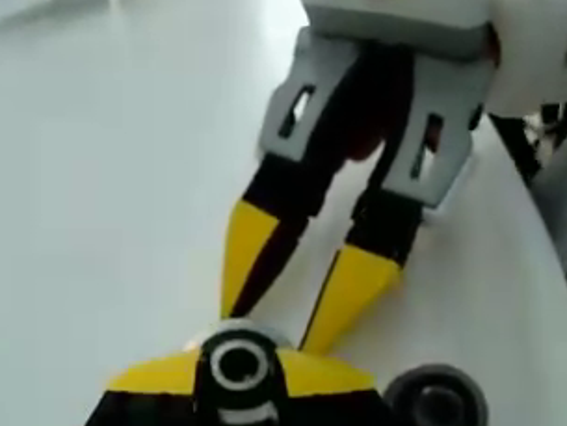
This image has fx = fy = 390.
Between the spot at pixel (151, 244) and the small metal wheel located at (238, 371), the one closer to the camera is the small metal wheel located at (238, 371).
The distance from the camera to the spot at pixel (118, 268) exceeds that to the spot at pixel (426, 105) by 1.4 inches.
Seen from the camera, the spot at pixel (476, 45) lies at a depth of 4.9 inches.
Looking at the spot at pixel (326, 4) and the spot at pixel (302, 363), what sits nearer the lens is the spot at pixel (302, 363).
